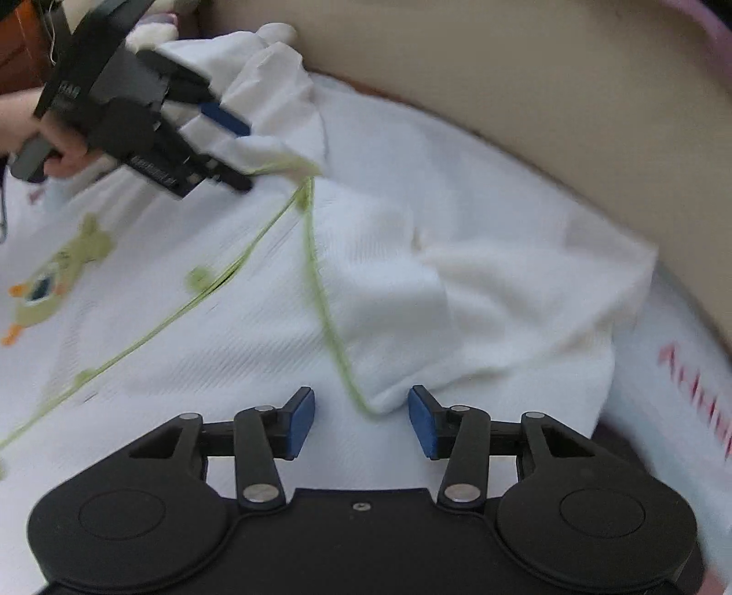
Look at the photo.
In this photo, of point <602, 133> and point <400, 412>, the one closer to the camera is point <400, 412>.
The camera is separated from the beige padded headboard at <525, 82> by 212 mm.
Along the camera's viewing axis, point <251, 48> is 327 mm out.
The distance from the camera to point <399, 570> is 39 mm.
